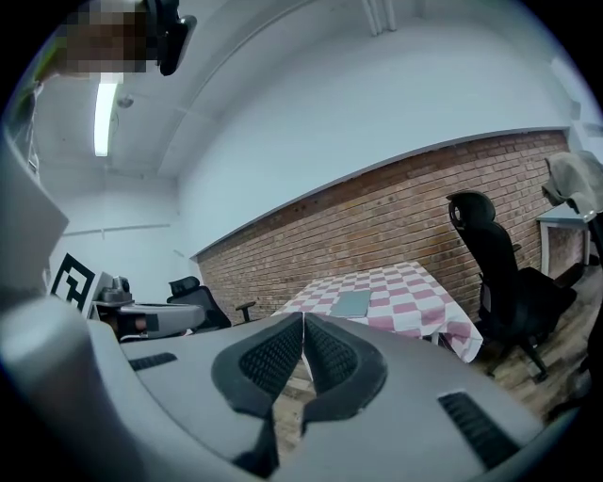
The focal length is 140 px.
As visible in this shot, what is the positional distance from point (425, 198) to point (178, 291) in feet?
7.311

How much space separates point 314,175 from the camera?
96.2 centimetres

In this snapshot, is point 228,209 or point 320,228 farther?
point 228,209

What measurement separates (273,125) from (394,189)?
1.142 meters

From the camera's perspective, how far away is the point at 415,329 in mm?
356

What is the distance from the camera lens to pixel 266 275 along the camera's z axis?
57.77 inches

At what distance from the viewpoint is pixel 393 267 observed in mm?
845

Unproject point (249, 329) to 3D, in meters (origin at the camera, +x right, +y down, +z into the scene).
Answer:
(-0.031, 0.050, 0.071)

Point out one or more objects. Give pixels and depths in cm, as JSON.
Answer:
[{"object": "notebook", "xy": [352, 304], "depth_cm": 57.0}]

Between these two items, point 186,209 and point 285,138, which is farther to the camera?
point 186,209

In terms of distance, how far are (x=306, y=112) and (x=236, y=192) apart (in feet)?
3.243

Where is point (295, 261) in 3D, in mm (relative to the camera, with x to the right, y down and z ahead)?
(-71, 175, 1274)

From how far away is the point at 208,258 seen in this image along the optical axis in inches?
80.98

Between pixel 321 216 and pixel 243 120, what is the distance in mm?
1406

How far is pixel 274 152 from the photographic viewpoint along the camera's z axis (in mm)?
1090

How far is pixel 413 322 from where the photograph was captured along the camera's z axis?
36.2 centimetres

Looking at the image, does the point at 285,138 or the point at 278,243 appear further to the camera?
the point at 278,243

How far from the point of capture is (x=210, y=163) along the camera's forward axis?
156.4 centimetres
